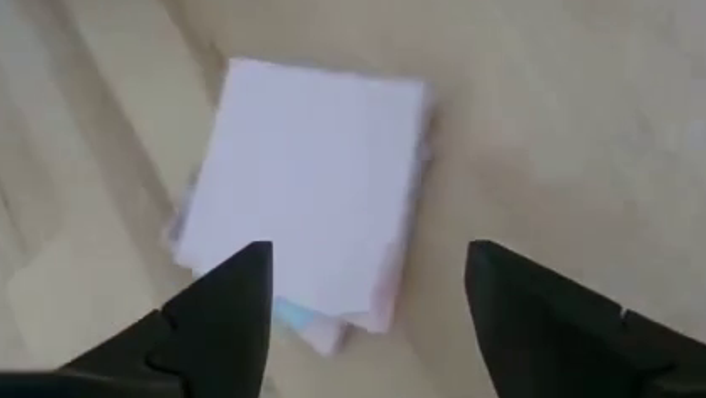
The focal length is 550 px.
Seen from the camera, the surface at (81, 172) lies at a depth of 21.2 centimetres.
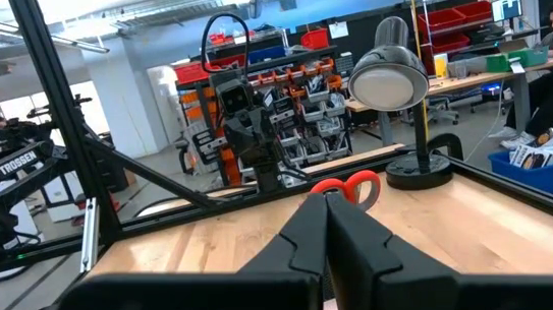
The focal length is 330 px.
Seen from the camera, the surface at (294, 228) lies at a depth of 7.8 centimetres.
